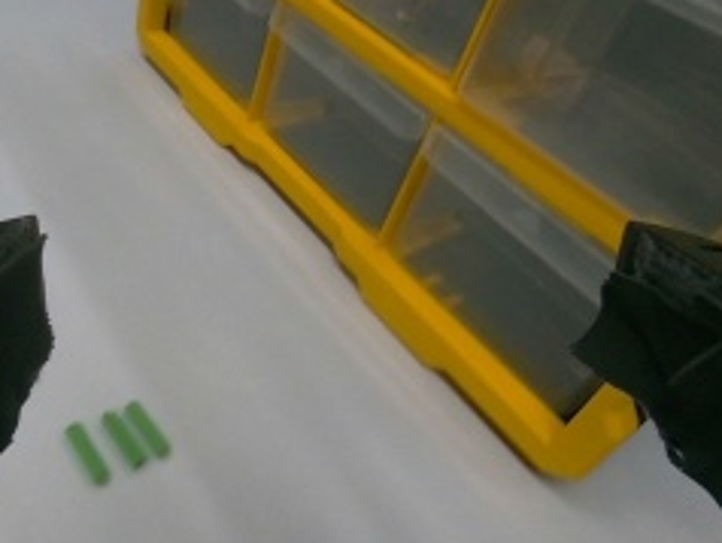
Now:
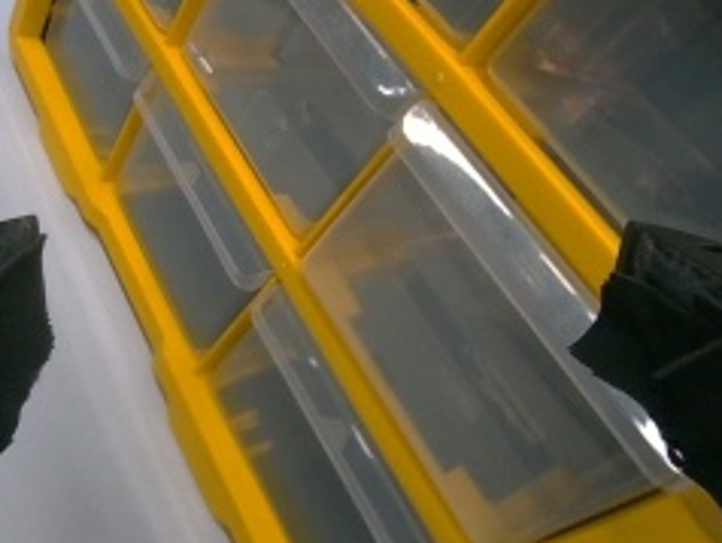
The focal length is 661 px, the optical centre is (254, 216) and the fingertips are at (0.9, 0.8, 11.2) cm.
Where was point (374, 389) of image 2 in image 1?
[555, 169]
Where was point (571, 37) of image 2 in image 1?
out of view
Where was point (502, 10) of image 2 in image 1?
out of view
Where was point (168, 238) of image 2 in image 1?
[324, 143]
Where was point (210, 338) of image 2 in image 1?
[384, 209]
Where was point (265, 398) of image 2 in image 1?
[444, 261]
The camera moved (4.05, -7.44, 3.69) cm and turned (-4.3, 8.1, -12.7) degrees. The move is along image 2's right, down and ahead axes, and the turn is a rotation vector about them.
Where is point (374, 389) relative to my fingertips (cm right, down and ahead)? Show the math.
Same point in image 1: (555, 169)
Lens distortion: small
With the camera's turn undone = (555, 169) rotated by (4.3, -8.1, 12.7) degrees = (458, 177)
Parallax in y = 177 - 389 = -212 px
Pixels from centre = 177 - 216 = -39 px
Depth = (focal length · move down - pixels from centre · move ahead) / parallax = (661 · (-7.44) - (-39) · 3.69) / (-212) = (-4917.84 - (-143.91)) / (-212) = -4773.93 / (-212) = 22.5 cm
Right of the camera = (x - centre x) · depth / focal length = (374 - 254) · 22.5 / 661 = 4.1 cm
Down from the camera = (y - centre y) · depth / focal length = (389 - 216) · 22.5 / 661 = 5.9 cm
Offset = (right, down, depth) - fingertips = (4.1, 5.9, 22.5) - (0.9, 0.8, 11.2) = (3.2, 5.1, 11.3) cm
Between the fingers? no
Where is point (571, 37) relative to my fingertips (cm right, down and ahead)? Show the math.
Same point in image 1: out of view, so can't triangulate
Depth ≈ 17.6 cm
Right of the camera = (x - centre x) · depth / focal length = (571 - 254) · 17.6 / 661 = 8.4 cm
Down from the camera = (y - centre y) · depth / focal length = (37 - 216) · 17.6 / 661 = -4.8 cm
Offset = (right, down, depth) - fingertips = (8.4, -4.8, 17.6) - (0.9, 0.8, 11.2) = (7.5, -5.6, 6.4) cm
Between the fingers? no
